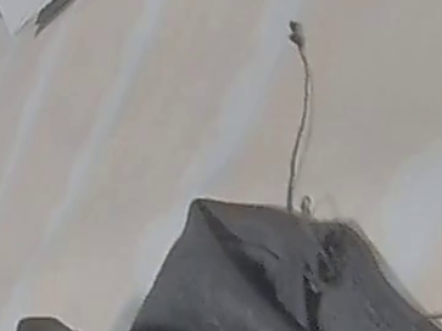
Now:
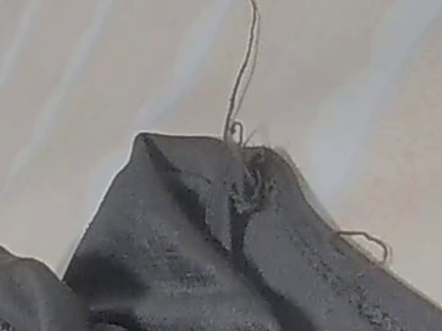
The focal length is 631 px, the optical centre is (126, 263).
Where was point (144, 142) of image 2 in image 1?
[200, 210]
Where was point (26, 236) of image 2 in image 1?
[77, 304]
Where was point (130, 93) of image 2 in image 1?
[174, 149]
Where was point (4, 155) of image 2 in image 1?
[36, 210]
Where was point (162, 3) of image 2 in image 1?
[199, 53]
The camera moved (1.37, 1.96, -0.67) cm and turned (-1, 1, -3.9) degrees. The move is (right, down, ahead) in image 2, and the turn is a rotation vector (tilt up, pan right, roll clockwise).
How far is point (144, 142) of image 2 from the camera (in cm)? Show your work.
In image 1: (200, 210)
Lens distortion: small
Without the rotation = (200, 210) rotated by (1, -1, 3.9) degrees = (193, 204)
Shift in y = 204 - 142 = 62 px
Pixels from centre = 204 - 263 = -59 px
Depth = (focal length · move down - pixels from centre · move ahead) / shift = (631 · 1.96 - (-59) · (-0.67)) / 62 = (1236.76 - 39.53) / 62 = 1197.23 / 62 = 19.3 cm
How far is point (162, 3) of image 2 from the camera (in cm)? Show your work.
In image 1: (199, 53)
Lens distortion: too large to triangulate
Estimated depth ≈ 22.0 cm
